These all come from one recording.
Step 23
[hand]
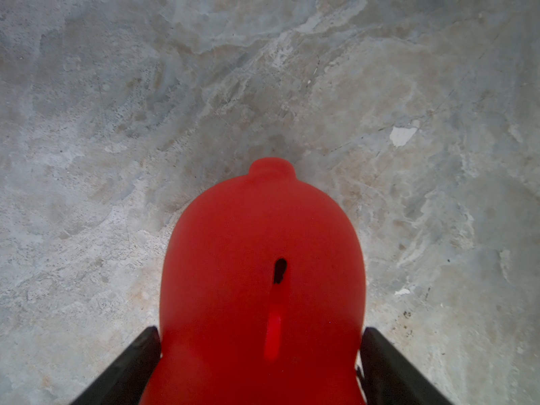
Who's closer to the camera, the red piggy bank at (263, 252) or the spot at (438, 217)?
The red piggy bank at (263, 252).
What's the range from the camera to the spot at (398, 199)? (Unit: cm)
Approx. 18.2 cm.
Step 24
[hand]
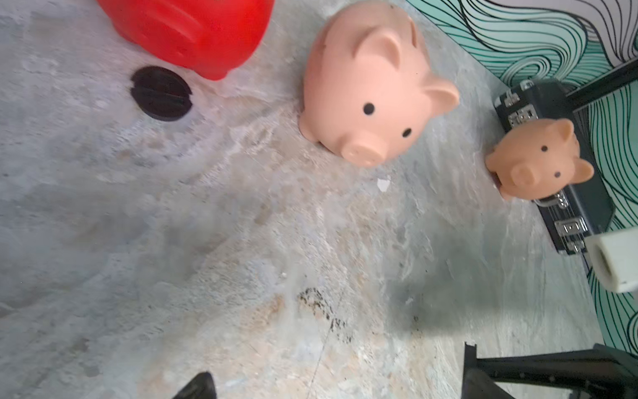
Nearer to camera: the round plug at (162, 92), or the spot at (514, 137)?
The round plug at (162, 92).
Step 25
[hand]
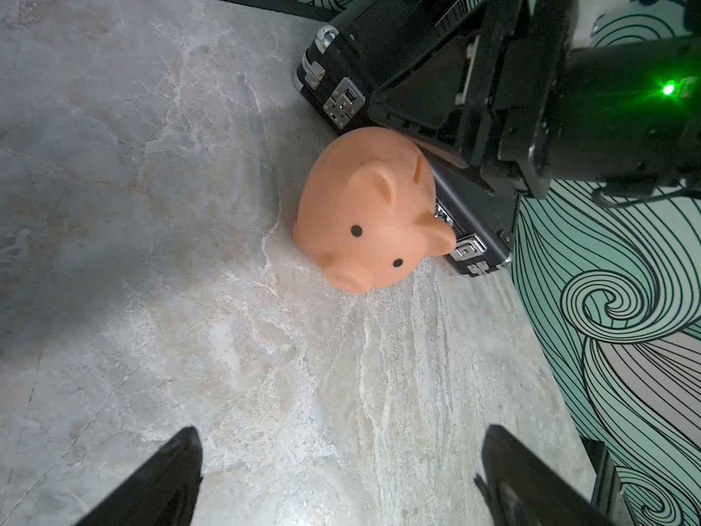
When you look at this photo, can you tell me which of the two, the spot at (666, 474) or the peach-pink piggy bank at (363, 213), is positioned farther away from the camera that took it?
The spot at (666, 474).
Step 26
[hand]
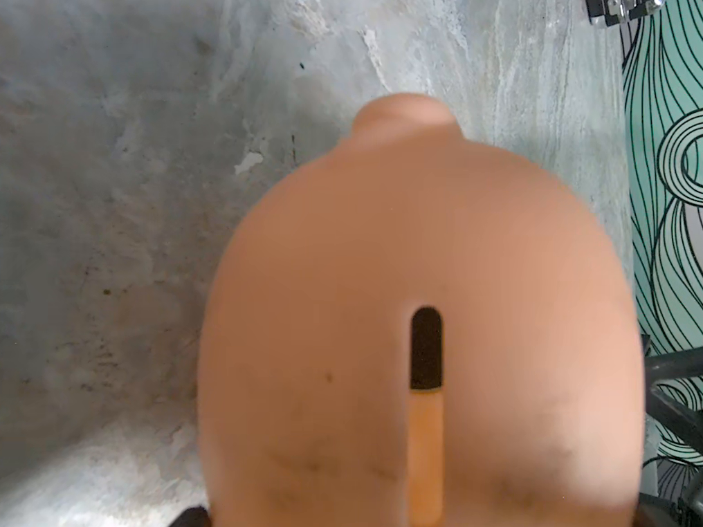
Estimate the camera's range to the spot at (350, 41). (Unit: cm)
Approx. 19.0 cm.
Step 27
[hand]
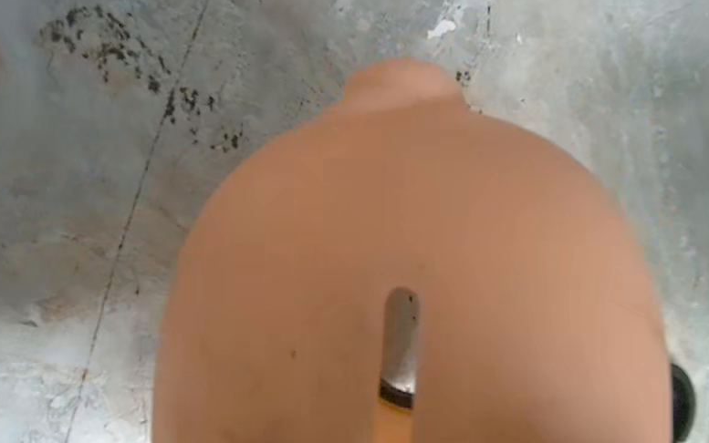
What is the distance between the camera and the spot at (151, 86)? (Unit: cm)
Approx. 17.3 cm.
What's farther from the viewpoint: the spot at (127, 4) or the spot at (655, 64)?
The spot at (655, 64).
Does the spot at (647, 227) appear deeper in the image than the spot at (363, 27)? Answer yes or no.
Yes.
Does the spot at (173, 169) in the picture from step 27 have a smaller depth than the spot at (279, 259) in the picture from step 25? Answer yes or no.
Yes.
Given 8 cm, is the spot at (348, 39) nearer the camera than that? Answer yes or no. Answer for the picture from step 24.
No.
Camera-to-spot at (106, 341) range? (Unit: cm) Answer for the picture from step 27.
Approx. 17.3 cm.
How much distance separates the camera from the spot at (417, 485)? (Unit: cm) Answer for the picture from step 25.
Approx. 26.8 cm.
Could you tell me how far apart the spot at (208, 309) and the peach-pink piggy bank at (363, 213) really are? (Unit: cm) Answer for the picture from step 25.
Approx. 12.4 cm.
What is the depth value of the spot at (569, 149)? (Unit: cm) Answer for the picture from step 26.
Approx. 37.8 cm.
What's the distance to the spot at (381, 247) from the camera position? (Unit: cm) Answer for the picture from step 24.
Approx. 26.6 cm.
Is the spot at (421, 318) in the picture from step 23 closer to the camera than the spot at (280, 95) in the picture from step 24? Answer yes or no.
Yes.
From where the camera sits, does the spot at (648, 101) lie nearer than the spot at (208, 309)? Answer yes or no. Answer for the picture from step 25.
Yes.
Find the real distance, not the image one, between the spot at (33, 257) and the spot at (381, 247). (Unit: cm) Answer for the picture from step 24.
Approx. 23.5 cm.
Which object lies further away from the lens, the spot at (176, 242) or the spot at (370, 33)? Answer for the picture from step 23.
The spot at (370, 33).
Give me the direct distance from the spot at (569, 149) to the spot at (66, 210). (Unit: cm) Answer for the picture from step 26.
Approx. 37.0 cm.
